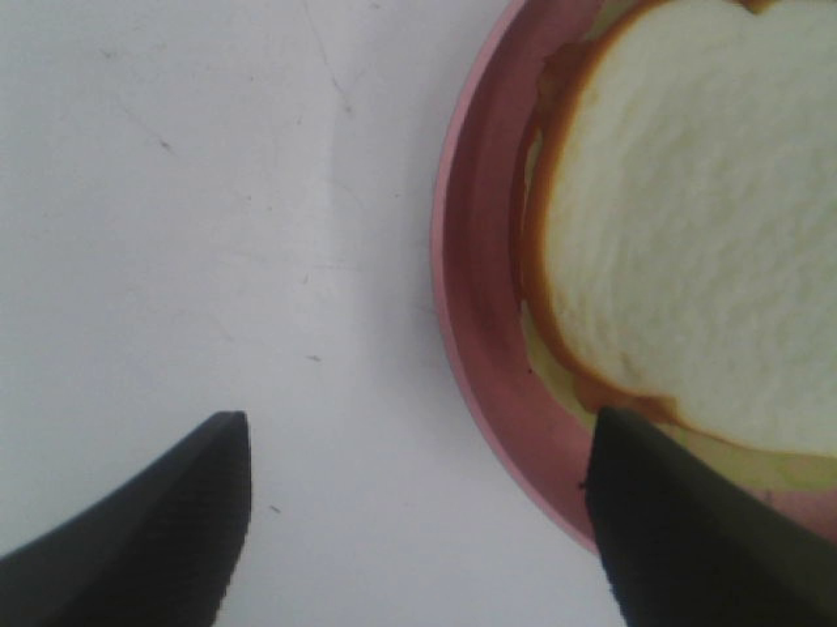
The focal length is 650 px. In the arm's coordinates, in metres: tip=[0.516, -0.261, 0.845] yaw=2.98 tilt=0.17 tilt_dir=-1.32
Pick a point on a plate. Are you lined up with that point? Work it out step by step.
Plate: at (476, 327)
Going straight down, the gripper lands at: (431, 322)
Gap right in the image ≈ 0.014 m
Gap up in the image ≈ 0.003 m
Image right, in the arm's axes = (cos(yaw), sin(yaw)) = (cos(2.98), sin(2.98)) = (-0.987, 0.161)
Image up, in the arm's axes = (-sin(yaw), cos(yaw)) = (-0.161, -0.987)
Move = gap right × image right + gap up × image up = 0.014 × (-0.987, 0.161) + 0.003 × (-0.161, -0.987) = (-0.014, -0.001) m
Target = tip + move = (0.516, -0.261) + (-0.014, -0.001) = (0.502, -0.262) m
Length of the move = √((-0.014)² + (-0.001)²) = 0.014 m
Lined up (within 0.02 m)? 0.014 < 0.02, so yes
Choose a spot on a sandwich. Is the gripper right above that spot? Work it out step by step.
Sandwich: at (706, 222)
Going straight down, the gripper lands at: (431, 322)
Gap right in the image ≈ 0.063 m
Gap up in the image ≈ 0.040 m
Image right, in the arm's axes = (cos(yaw), sin(yaw)) = (cos(2.98), sin(2.98)) = (-0.987, 0.161)
Image up, in the arm's axes = (-sin(yaw), cos(yaw)) = (-0.161, -0.987)
Move = gap right × image right + gap up × image up = 0.063 × (-0.987, 0.161) + 0.040 × (-0.161, -0.987) = (-0.069, -0.029) m
Target = tip + move = (0.516, -0.261) + (-0.069, -0.029) = (0.447, -0.290) m
Length of the move = √((-0.069)² + (-0.029)²) = 0.075 m
Lined up (within 0.02 m)? 0.075 ≥ 0.02, so no
